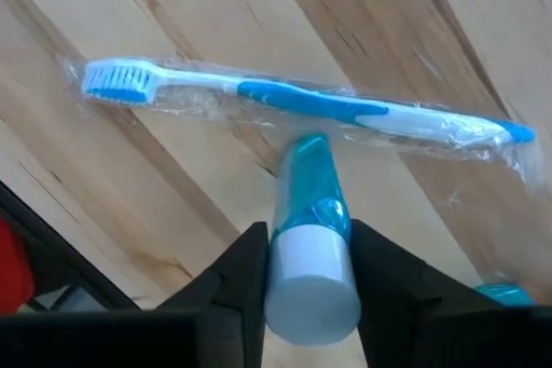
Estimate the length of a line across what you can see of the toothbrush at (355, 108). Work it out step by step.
Physical size: about 18.5 cm
Edge pixels: (84, 76), (533, 130)
Size in pixels = sqrt((533 - 84)^2 + (130 - 76)^2) = 452 px
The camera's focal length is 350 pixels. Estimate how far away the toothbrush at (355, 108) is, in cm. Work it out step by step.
Depth = focal length * physical size / size in pixels = 350 * 18.5 / 452 = 14.3 cm
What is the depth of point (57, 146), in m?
0.179
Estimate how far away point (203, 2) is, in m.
0.139
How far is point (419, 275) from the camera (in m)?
0.069
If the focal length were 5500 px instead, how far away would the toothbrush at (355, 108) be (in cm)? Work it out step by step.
Depth = focal length * physical size / size in pixels = 5500 * 18.5 / 452 = 225.1 cm
